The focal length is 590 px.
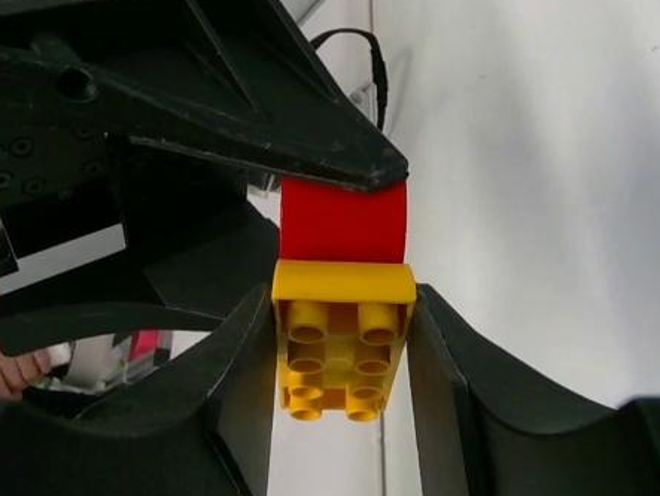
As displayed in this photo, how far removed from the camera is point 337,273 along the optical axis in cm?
13.3

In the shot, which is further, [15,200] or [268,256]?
[268,256]

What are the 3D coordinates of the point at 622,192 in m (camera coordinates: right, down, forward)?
(0.176, -0.033, 0.344)

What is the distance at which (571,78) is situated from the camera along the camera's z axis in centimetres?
39.6

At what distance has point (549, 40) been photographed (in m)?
0.42

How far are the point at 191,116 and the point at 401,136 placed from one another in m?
0.43

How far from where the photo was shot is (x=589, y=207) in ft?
1.19

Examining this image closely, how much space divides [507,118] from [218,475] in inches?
16.37

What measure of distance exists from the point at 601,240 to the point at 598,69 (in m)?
0.12

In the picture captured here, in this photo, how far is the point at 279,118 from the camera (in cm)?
15.0

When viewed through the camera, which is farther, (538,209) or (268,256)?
(538,209)

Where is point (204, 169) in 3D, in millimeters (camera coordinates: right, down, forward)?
(-46, -29, 216)

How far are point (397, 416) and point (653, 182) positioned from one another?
10.10 inches

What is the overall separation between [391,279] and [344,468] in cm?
40.7

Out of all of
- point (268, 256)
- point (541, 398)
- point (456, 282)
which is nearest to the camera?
point (541, 398)

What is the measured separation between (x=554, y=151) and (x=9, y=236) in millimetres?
334

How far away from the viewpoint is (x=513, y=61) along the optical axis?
450 mm

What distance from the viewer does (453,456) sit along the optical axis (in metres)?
0.08

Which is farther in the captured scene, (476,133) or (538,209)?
(476,133)

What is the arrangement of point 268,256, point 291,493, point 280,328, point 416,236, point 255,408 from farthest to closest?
point 291,493 > point 416,236 > point 268,256 > point 280,328 > point 255,408

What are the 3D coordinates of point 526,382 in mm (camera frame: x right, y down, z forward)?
(28, 19, 84)

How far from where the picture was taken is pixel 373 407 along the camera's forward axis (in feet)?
0.54

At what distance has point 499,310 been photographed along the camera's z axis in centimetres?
40.4
